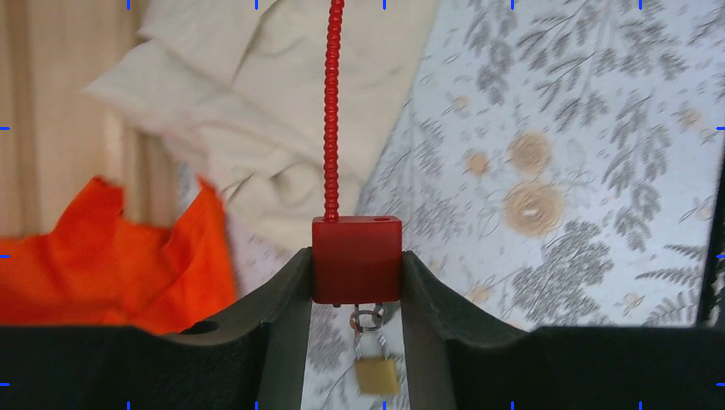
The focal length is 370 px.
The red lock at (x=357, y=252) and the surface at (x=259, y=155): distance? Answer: 16.2 cm
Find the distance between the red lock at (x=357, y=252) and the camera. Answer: 13.0 cm
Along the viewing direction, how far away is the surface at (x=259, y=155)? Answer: 26.4 cm
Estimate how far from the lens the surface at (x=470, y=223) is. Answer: 29.1 cm
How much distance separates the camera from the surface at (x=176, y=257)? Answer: 36.6 cm
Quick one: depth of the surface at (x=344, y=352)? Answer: 33.8 cm
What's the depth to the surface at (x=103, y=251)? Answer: 41.2 cm
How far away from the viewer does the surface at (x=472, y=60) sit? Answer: 27.9 cm
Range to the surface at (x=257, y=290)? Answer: 9.8 cm
